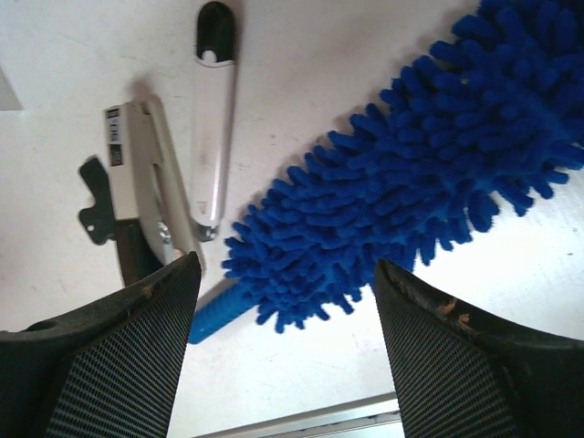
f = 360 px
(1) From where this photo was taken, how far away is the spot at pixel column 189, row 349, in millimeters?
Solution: 348
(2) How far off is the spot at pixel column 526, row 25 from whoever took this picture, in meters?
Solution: 0.150
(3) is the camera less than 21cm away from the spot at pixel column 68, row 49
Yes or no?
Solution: No
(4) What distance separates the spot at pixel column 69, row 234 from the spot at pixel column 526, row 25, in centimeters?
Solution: 40.3
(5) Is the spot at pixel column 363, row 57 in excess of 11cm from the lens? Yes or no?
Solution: Yes
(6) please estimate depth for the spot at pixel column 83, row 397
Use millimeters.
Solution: 67
